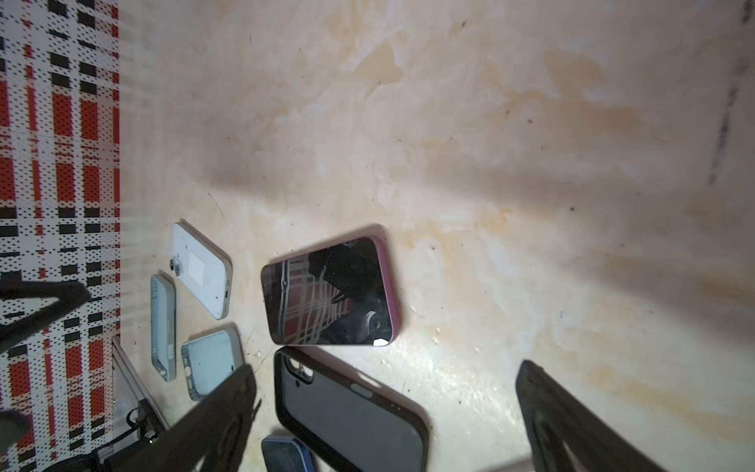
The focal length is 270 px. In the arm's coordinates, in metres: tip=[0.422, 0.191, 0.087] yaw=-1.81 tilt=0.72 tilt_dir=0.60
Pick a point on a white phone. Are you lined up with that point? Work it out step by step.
White phone: at (200, 264)
Where the gripper would land, going straight down: (450, 317)
Offset right in the picture ≈ -0.313 m
Offset up in the picture ≈ 0.009 m
Picture right, in the arm's axes = (cos(yaw), sin(yaw)) = (cos(-1.81), sin(-1.81)) = (-0.237, -0.972)
Picture up, in the arm's axes = (-sin(yaw), cos(yaw)) = (0.972, -0.237)
Move = offset right × picture right + offset up × picture up = -0.313 × (-0.237, -0.972) + 0.009 × (0.972, -0.237) = (0.083, 0.302) m
Target = tip + move = (0.422, 0.191) + (0.083, 0.302) = (0.505, 0.493) m
Length of the move = √(0.083² + 0.302²) = 0.313 m
Lined up (within 0.02 m)? 0.313 ≥ 0.02, so no
